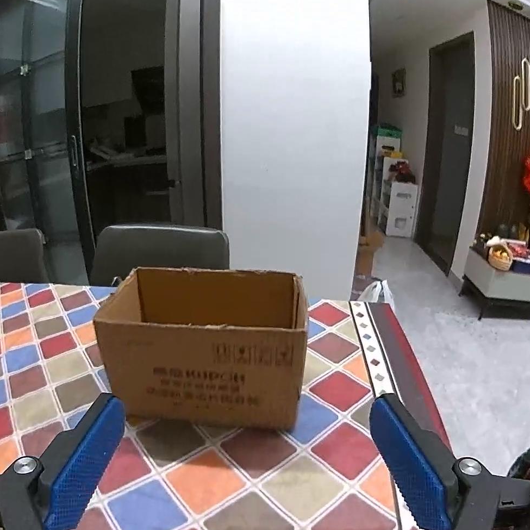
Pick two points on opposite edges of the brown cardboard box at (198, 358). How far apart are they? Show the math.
Real size ≈ 20.2 cm
Edges: (195, 421), (203, 270)
Apparent size = √((203 − 195)² + (421 − 270)²) = 151 px
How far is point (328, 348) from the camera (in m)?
0.55
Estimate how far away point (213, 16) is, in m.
0.97
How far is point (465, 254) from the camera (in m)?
2.15
